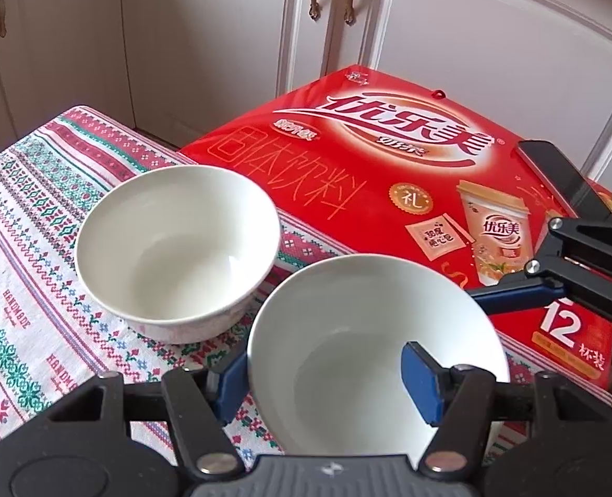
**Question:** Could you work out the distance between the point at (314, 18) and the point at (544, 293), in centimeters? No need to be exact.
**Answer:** 61 cm

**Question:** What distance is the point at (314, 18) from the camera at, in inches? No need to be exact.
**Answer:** 23 in

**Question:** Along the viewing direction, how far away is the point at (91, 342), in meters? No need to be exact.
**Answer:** 0.20 m

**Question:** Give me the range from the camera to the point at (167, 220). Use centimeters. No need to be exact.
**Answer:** 23 cm

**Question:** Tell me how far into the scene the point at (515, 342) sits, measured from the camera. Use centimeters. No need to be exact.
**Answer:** 22 cm

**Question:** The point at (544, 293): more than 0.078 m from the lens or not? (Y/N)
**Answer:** Y

